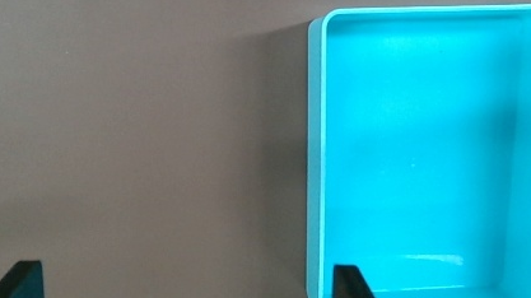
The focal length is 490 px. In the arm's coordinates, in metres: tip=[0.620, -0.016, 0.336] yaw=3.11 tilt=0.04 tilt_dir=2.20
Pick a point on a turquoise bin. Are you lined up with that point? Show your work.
Turquoise bin: pixel (457, 116)
Going straight down, the gripper lands at: (203, 107)
Gap right in the picture ~ 0.262 m
Gap up in the picture ~ -0.013 m
Picture right, in the arm's axes = (cos(yaw), sin(yaw)) = (cos(3.11), sin(3.11)) = (-1.000, 0.032)
Picture up, in the arm's axes = (-sin(yaw), cos(yaw)) = (-0.032, -1.000)
Move = gap right * picture right + gap up * picture up = 0.262 * (-1.000, 0.032) + (-0.013) * (-0.032, -1.000) = (-0.262, 0.021) m
New position = tip + move = (0.620, -0.016) + (-0.262, 0.021) = (0.358, 0.005) m
Length of the move = sqrt((-0.262)**2 + 0.021**2) = 0.263 m
Lined up (within 0.02 m)? 0.263 >= 0.02, so no
